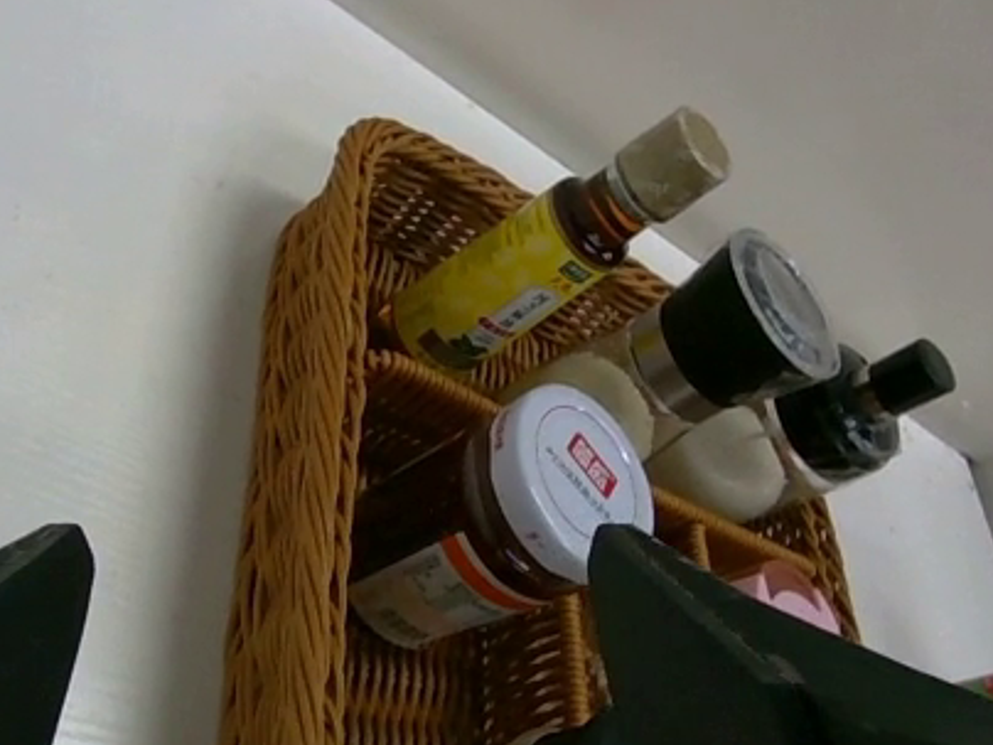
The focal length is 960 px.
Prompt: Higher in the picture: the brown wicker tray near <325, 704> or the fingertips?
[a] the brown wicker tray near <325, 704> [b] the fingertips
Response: b

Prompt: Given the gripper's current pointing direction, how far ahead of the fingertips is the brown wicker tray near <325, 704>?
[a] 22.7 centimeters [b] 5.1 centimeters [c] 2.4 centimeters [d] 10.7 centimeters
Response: c

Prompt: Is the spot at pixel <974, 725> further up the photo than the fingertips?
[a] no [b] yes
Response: a

